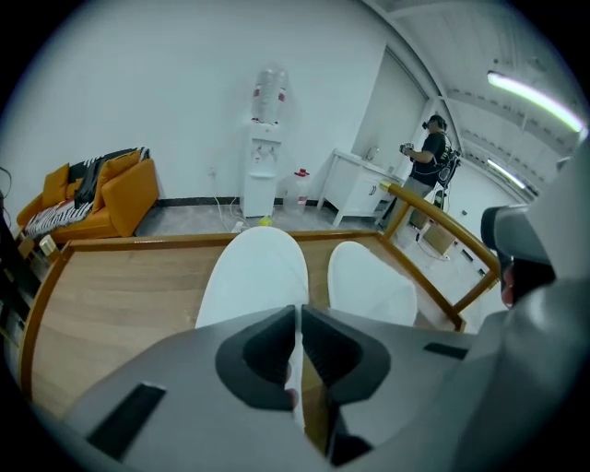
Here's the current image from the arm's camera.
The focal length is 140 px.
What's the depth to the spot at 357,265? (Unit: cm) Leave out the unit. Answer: 18.3
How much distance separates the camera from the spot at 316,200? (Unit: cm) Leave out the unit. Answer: 183.3
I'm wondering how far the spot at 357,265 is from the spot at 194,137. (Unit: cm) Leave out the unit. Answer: 149.3
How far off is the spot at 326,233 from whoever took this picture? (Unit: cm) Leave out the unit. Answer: 25.5
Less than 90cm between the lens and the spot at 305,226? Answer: no
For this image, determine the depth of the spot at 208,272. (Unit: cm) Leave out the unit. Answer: 14.2
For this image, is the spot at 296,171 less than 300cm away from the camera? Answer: yes
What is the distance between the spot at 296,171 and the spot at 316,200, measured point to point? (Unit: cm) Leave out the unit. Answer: 51.9
